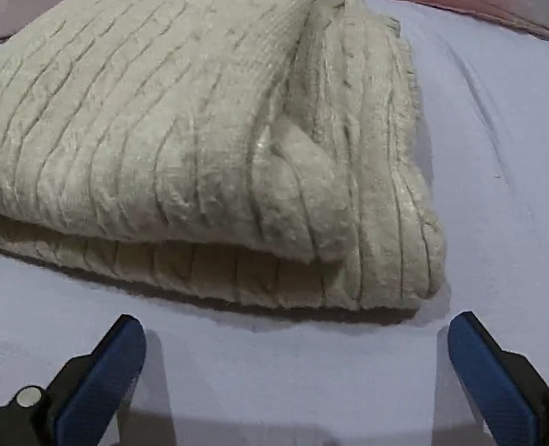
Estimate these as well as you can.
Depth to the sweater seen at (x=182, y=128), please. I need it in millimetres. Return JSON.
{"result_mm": 92}
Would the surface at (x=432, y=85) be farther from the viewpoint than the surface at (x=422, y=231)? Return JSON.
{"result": true}
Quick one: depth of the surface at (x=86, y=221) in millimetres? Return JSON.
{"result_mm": 103}
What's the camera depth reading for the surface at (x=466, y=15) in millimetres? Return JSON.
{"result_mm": 245}
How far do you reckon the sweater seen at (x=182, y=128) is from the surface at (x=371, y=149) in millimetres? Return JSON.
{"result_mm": 58}
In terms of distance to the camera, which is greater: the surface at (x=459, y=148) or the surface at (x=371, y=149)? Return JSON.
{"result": "surface at (x=459, y=148)"}
